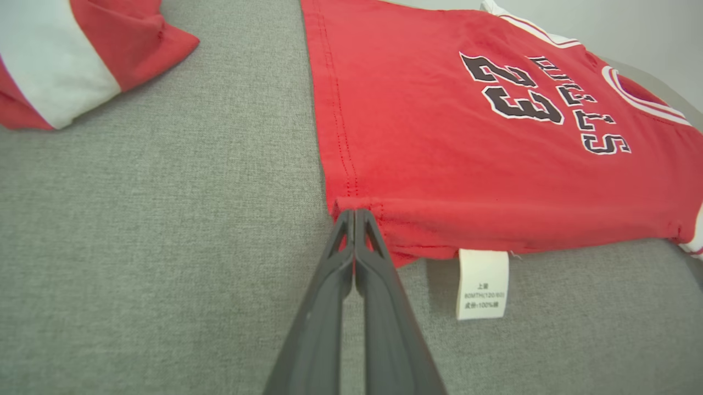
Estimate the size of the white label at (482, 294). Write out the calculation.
Real span ≈ 3.2 cm
Edges: (481, 318), (484, 251)
Apparent span = sqrt((484 - 481)^2 + (318 - 251)^2) = 67 px
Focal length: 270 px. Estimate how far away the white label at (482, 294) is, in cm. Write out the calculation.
Depth = focal length * real span / apparent span = 270 * 3.2 / 67 = 12.9 cm
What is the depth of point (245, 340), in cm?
11.0
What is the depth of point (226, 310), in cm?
11.2
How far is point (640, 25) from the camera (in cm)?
57.6
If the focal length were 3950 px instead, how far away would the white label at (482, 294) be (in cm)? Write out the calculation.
Depth = focal length * real span / apparent span = 3950 * 3.2 / 67 = 188.7 cm
